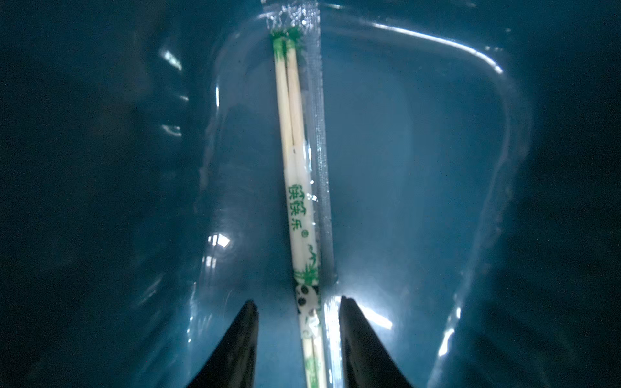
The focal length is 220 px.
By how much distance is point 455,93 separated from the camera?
0.09 meters

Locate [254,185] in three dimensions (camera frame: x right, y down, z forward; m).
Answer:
(-0.023, -0.002, 0.101)

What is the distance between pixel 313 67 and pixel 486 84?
7.3 centimetres

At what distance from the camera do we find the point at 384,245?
10.7 cm

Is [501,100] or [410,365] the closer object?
[501,100]

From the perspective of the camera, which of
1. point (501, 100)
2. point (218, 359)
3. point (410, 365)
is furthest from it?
point (410, 365)

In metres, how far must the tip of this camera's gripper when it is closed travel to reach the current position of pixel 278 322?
0.02

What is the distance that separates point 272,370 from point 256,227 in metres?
0.07

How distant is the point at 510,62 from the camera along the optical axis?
8.5 centimetres

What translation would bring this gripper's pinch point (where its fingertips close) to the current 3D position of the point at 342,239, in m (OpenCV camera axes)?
(0.019, -0.028, 0.011)

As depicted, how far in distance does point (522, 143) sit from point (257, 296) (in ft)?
0.44

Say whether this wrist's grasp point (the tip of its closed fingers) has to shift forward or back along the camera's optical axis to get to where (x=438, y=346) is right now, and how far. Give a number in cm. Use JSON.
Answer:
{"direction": "forward", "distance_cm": 1.9}

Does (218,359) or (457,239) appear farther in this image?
(457,239)

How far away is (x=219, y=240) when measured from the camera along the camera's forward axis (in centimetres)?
10.4

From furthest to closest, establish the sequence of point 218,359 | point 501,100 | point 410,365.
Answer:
1. point 410,365
2. point 501,100
3. point 218,359

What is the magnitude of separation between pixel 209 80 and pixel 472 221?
0.13 meters

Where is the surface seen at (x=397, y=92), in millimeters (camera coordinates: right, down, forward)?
(40, -39, 94)

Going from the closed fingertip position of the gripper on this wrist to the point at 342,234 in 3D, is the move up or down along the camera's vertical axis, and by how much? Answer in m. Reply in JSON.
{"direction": "up", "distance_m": 0.030}

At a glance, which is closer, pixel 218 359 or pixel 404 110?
pixel 218 359

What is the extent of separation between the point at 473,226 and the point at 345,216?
0.06 metres

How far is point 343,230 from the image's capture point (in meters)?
0.10

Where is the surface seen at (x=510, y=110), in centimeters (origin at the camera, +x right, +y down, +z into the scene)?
(8.8, -3.1, 9.2)

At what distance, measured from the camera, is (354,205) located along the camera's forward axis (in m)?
0.10

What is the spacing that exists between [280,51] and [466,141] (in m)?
0.09

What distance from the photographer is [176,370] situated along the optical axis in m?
0.11

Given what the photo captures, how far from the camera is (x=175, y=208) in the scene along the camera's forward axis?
9.3 centimetres

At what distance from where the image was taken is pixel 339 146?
0.10 meters
